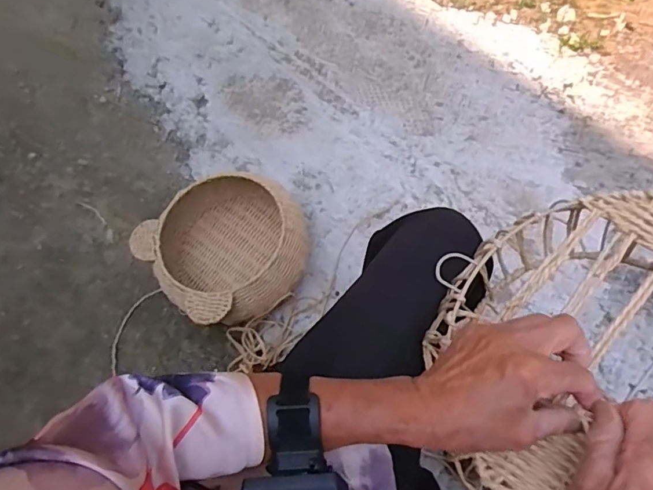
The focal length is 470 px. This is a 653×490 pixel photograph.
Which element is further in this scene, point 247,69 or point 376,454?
point 247,69

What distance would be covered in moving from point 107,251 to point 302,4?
0.900 meters

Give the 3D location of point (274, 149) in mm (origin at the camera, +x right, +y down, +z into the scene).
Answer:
(-126, -231, 1134)

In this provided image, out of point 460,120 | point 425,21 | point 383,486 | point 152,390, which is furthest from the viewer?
point 425,21

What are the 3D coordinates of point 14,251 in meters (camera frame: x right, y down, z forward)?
(-0.676, 0.015, 0.991)

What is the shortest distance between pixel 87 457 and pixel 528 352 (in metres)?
0.273

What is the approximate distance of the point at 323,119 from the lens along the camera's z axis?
3.858ft

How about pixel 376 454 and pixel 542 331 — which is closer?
pixel 542 331

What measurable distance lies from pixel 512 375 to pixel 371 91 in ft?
3.373

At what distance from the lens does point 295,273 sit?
0.875m

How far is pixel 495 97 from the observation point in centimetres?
120.8

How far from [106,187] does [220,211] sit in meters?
0.283

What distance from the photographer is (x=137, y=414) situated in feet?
0.978

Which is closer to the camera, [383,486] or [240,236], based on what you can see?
[383,486]

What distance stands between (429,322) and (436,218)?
0.344 ft

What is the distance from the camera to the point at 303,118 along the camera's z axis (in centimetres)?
118.0

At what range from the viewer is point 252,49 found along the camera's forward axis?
1.302m

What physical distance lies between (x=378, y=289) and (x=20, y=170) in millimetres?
1054

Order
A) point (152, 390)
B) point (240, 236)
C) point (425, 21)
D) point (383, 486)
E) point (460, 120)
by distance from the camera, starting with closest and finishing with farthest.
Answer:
point (152, 390), point (383, 486), point (240, 236), point (460, 120), point (425, 21)

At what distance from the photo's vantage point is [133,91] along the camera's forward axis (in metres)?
1.227

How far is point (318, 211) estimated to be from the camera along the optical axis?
1.032 m

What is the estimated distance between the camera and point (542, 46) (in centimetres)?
129.8

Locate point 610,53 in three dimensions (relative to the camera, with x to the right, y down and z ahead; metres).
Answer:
(0.751, -0.507, 1.275)
